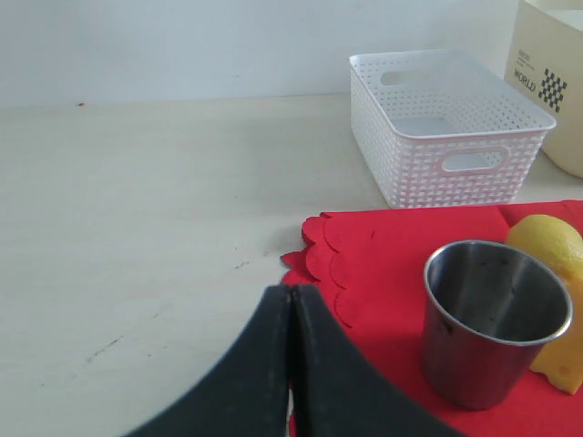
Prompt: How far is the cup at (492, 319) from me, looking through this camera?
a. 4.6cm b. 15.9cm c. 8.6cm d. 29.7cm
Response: d

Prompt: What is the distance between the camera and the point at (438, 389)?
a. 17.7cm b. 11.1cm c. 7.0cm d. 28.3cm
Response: d

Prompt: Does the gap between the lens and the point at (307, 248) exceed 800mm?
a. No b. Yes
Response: a

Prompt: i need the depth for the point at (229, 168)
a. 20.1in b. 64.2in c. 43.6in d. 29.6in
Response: a

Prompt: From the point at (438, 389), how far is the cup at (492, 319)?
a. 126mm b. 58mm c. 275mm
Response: b

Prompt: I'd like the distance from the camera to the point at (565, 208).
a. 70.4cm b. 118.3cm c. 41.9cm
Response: c

